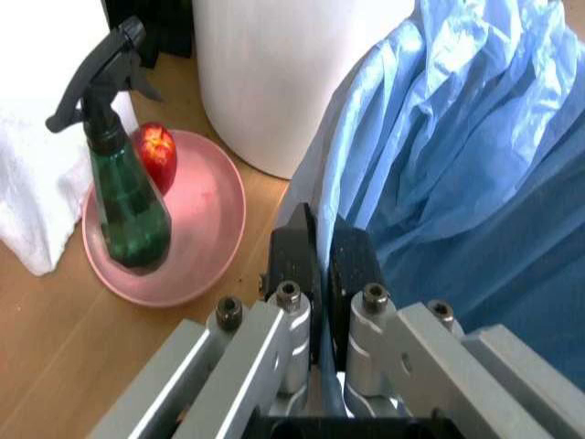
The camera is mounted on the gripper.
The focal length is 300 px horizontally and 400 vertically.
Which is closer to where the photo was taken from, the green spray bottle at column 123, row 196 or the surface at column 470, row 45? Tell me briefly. Should be the surface at column 470, row 45.
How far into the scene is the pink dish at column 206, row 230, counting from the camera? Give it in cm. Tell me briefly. Maybe 43.2 centimetres.
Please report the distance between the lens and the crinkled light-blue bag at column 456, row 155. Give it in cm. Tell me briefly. The depth is 18.7 centimetres.
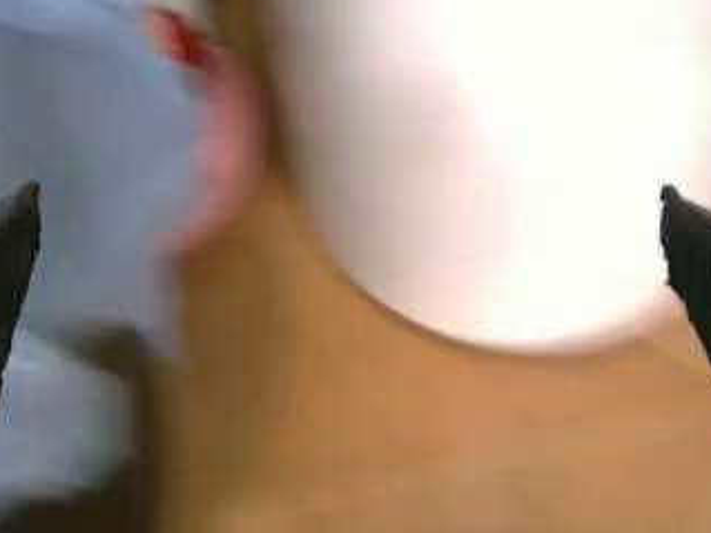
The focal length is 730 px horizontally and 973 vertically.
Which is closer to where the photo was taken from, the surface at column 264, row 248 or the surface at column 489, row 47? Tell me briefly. Should be the surface at column 489, row 47.
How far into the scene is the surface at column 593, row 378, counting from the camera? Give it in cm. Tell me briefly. Maybe 49.6 centimetres.
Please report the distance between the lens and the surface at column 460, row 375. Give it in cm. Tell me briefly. The depth is 50.1 centimetres.
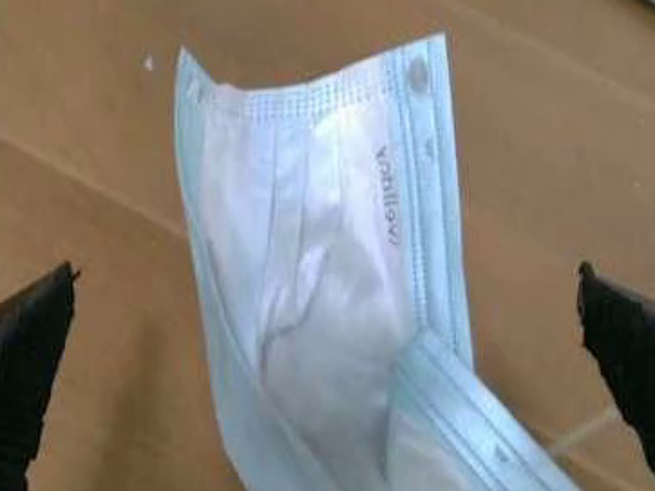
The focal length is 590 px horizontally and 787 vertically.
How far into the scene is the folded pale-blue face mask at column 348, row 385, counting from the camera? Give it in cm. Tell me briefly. Maybe 17.9 centimetres.
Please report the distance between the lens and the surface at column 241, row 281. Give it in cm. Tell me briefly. The depth is 18.2 centimetres.
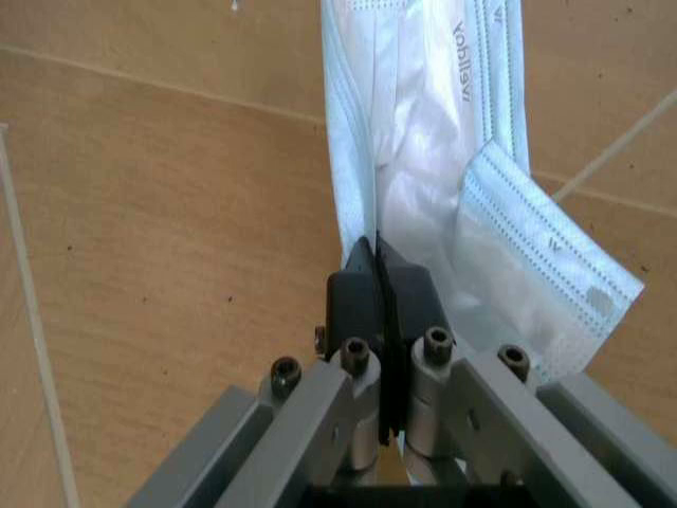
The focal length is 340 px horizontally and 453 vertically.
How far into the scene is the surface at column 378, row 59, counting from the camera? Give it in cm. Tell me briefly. Maybe 14.5 centimetres.
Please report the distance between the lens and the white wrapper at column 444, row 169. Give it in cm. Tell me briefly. The depth is 14.5 centimetres.
